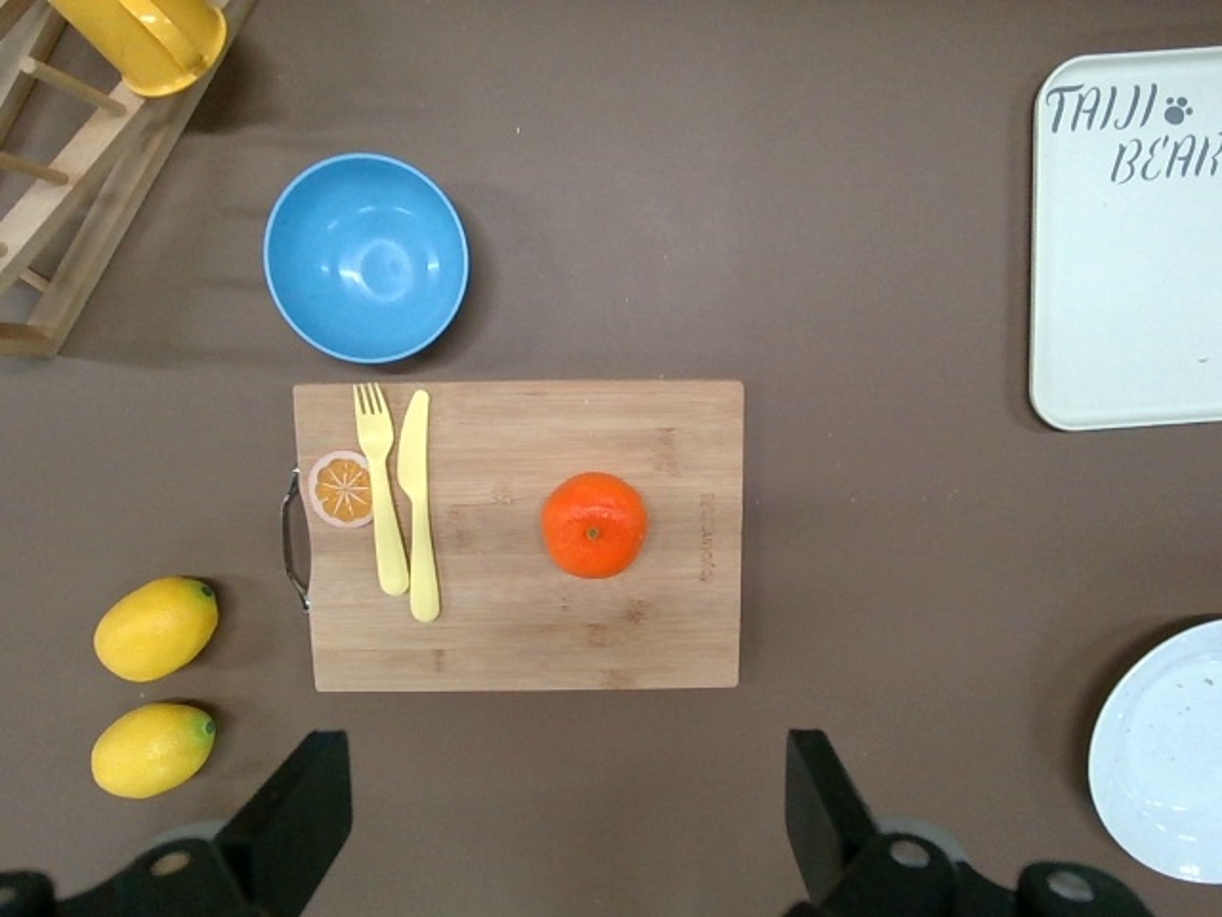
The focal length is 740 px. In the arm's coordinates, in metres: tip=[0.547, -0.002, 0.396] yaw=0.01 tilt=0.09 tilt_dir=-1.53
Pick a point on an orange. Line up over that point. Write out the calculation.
Orange: pixel (596, 520)
Where the gripper would land: (601, 457)
Error right in the picture ≈ -0.003 m
Error up in the picture ≈ -0.033 m
Picture right, in the arm's axes = (cos(yaw), sin(yaw)) = (cos(0.01), sin(0.01)) = (1.000, 0.010)
Picture up, in the arm's axes = (-sin(yaw), cos(yaw)) = (-0.010, 1.000)
Move = error right · picture right + error up · picture up = -0.003 · (1.000, 0.010) + (-0.033) · (-0.010, 1.000) = (-0.003, -0.033) m
Goal = tip + move = (0.547, -0.002) + (-0.003, -0.033) = (0.544, -0.035) m
Distance to move = √((-0.003)² + (-0.033)²) = 0.033 m
Already lined up (within 0.02 m)? 0.033 ≥ 0.02, so no
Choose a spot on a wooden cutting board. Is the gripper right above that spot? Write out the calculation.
Wooden cutting board: pixel (524, 625)
Where the gripper would land: (601, 457)
Error right in the picture ≈ -0.062 m
Error up in the picture ≈ -0.129 m
Picture right, in the arm's axes = (cos(yaw), sin(yaw)) = (cos(0.01), sin(0.01)) = (1.000, 0.010)
Picture up, in the arm's axes = (-sin(yaw), cos(yaw)) = (-0.010, 1.000)
Move = error right · picture right + error up · picture up = -0.062 · (1.000, 0.010) + (-0.129) · (-0.010, 1.000) = (-0.061, -0.130) m
Goal = tip + move = (0.547, -0.002) + (-0.061, -0.130) = (0.486, -0.132) m
Distance to move = √((-0.061)² + (-0.130)²) = 0.144 m
Lined up (within 0.02 m)? 0.144 ≥ 0.02, so no
